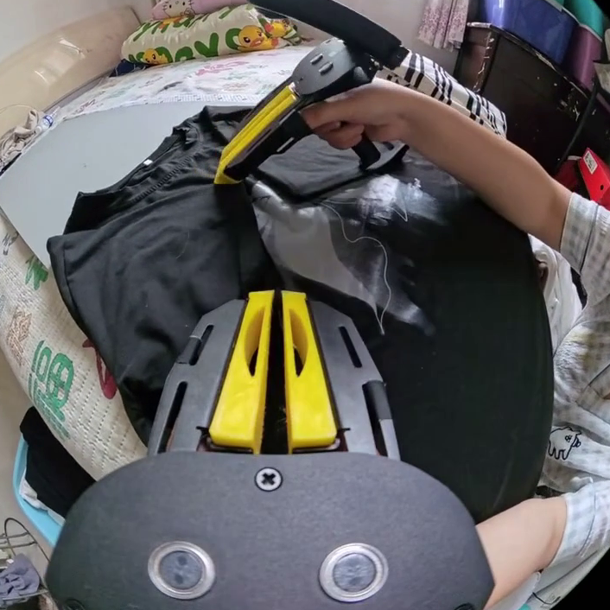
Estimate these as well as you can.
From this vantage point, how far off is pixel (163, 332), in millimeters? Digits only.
284
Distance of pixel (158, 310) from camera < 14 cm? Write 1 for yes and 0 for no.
0
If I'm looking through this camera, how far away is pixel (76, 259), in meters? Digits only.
0.317
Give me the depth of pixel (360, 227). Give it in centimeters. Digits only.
37.2
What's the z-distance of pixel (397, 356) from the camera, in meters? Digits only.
0.293
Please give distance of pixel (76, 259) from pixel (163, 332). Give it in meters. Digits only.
0.267
